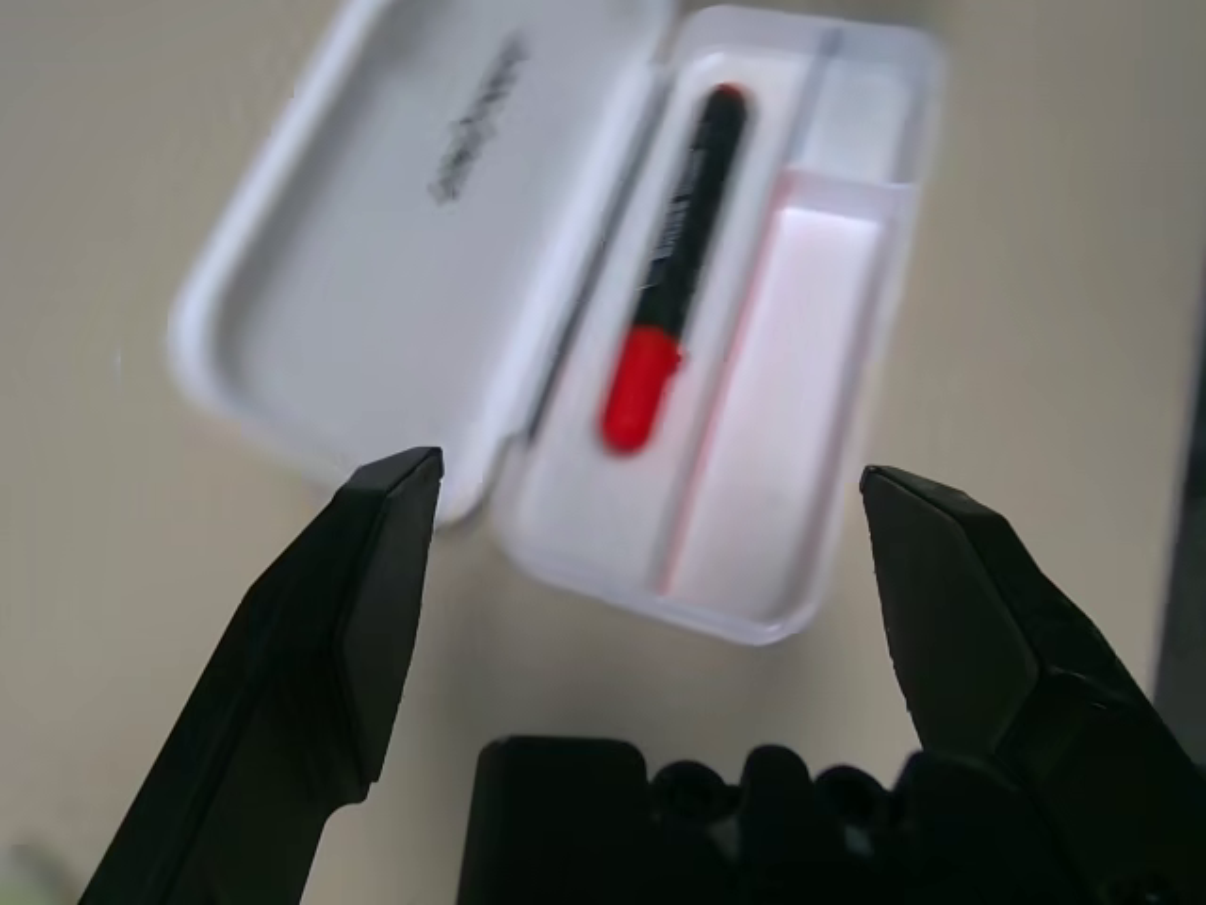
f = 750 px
Range to the case (inches)? Leave out the unit. 7.1
the marker how wide
Give it in inches. Leave out the unit. 0.6
How far away from the viewer does the marker sit (inches)? Leave out the unit. 8.0
